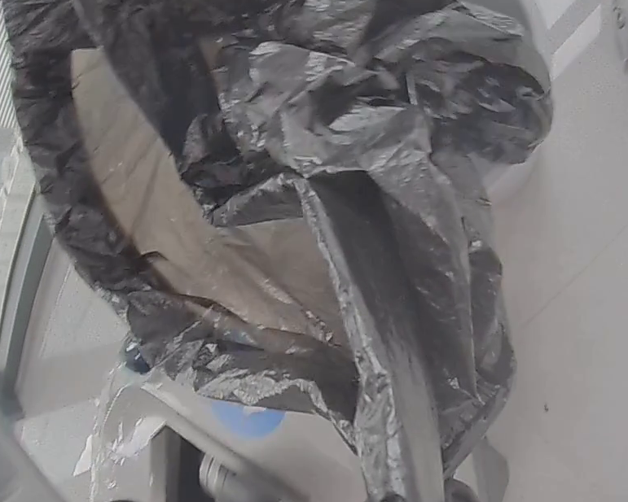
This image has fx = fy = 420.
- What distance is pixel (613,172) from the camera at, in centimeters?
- 38.9 centimeters.
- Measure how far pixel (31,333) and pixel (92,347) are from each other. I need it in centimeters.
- 41.4 centimeters.
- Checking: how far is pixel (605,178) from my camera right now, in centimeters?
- 39.4 centimeters.
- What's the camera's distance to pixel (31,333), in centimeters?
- 123.8 centimeters.
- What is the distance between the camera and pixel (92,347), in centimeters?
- 100.9 centimeters.
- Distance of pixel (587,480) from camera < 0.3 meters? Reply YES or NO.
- NO.
